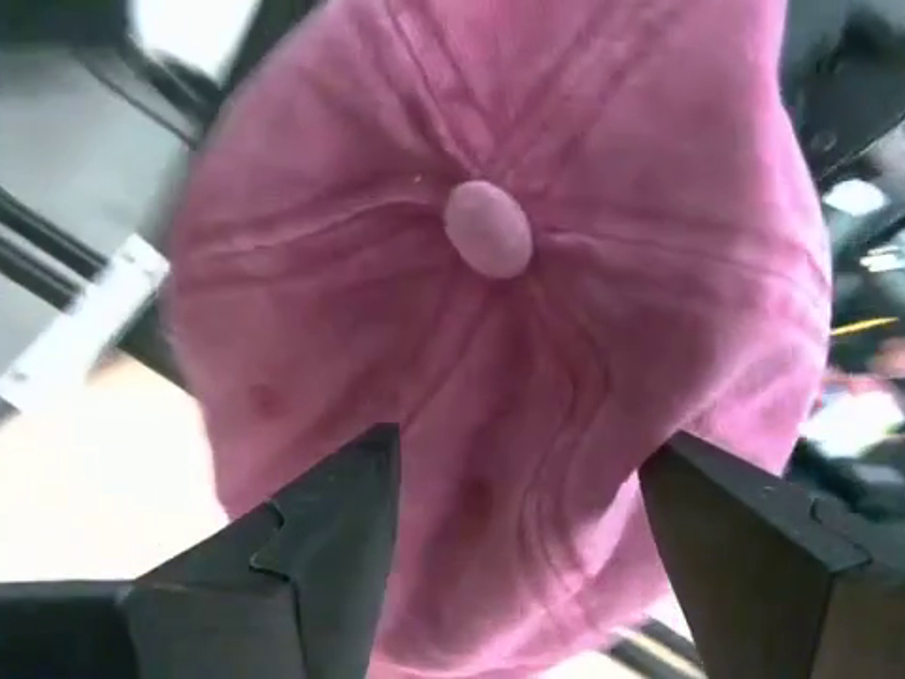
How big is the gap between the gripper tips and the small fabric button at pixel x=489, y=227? 0.039m
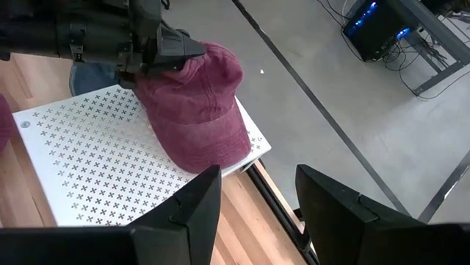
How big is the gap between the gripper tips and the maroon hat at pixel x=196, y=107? 0.252m
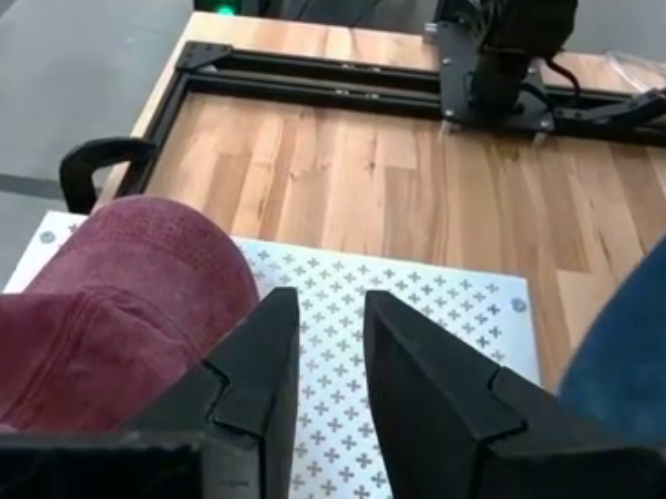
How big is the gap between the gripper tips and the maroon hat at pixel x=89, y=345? 0.187m
